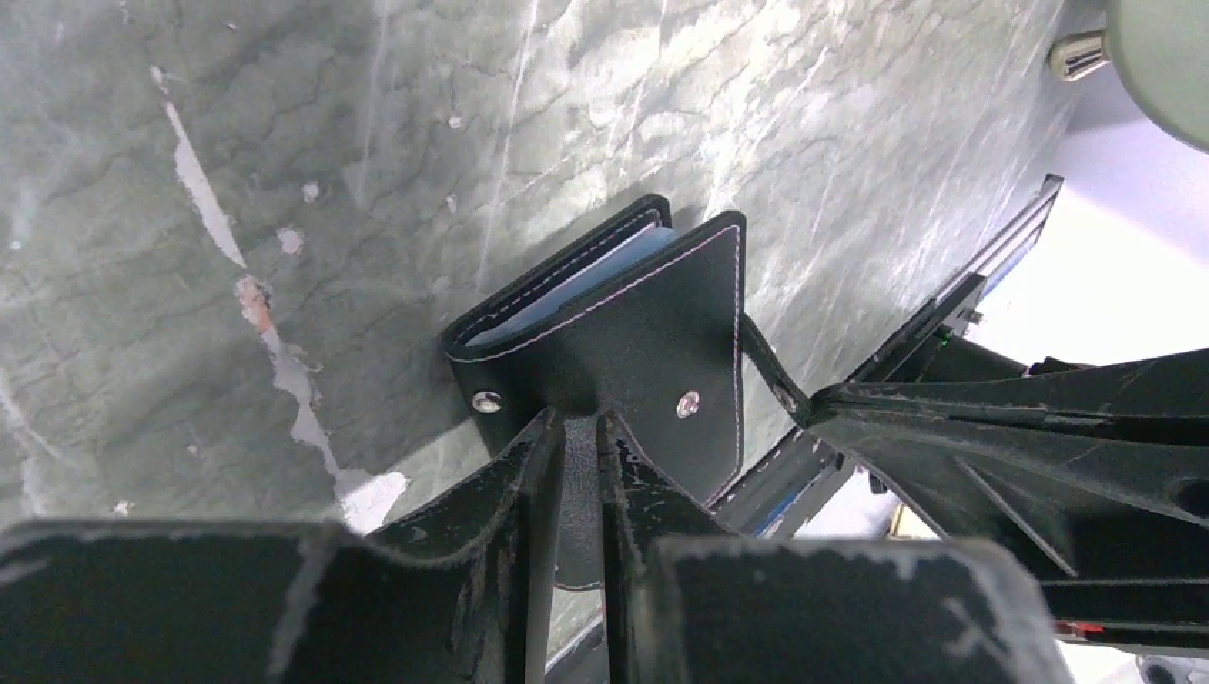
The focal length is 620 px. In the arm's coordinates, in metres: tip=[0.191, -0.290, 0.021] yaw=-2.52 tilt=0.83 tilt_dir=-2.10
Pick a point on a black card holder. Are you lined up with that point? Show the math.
Black card holder: pixel (636, 349)
Spot straight below the gripper: (573, 414)
Offset right in the image ≈ 0.020 m
Offset up in the image ≈ 0.010 m
Image right, in the arm's axes = (cos(yaw), sin(yaw)) = (cos(-2.52), sin(-2.52)) = (-0.813, -0.582)
Image up, in the arm's axes = (-sin(yaw), cos(yaw)) = (0.582, -0.813)
Move = offset right * image right + offset up * image up = 0.020 * (-0.813, -0.582) + 0.010 * (0.582, -0.813) = (-0.010, -0.020) m
Target = tip + move = (0.191, -0.290) + (-0.010, -0.020) = (0.181, -0.310) m
Distance to move = sqrt((-0.010)^2 + (-0.020)^2) = 0.022 m
Lined up (within 0.02 m)? 0.022 >= 0.02, so no
